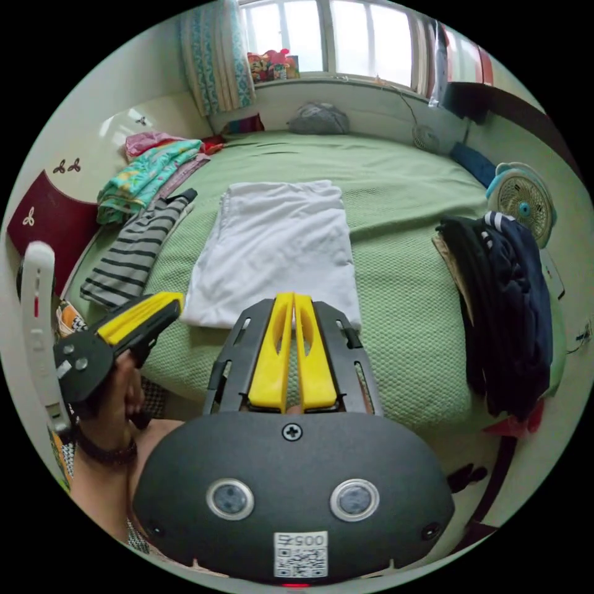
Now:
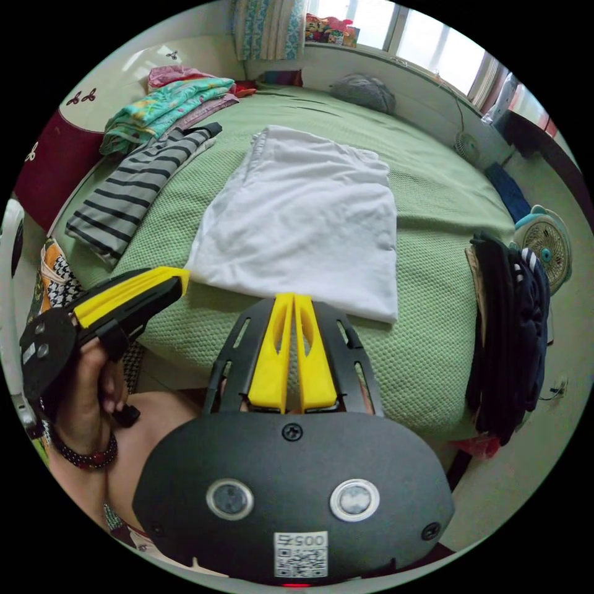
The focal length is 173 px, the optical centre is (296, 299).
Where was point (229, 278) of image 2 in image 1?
[215, 318]
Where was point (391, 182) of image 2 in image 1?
[346, 202]
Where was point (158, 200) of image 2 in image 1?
[156, 265]
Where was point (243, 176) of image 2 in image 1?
[217, 234]
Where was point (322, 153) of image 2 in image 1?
[278, 197]
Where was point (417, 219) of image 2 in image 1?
[373, 228]
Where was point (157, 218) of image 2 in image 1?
[158, 279]
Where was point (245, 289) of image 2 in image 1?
[227, 324]
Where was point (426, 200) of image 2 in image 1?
[383, 207]
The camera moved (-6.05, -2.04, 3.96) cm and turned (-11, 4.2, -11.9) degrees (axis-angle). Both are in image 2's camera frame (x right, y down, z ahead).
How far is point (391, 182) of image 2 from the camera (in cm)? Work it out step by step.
In image 1: (346, 202)
Lens distortion: too large to triangulate
Depth ~ 30.5 cm
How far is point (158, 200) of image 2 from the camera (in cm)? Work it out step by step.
In image 1: (156, 265)
Lens distortion: too large to triangulate
Depth ~ 24.7 cm
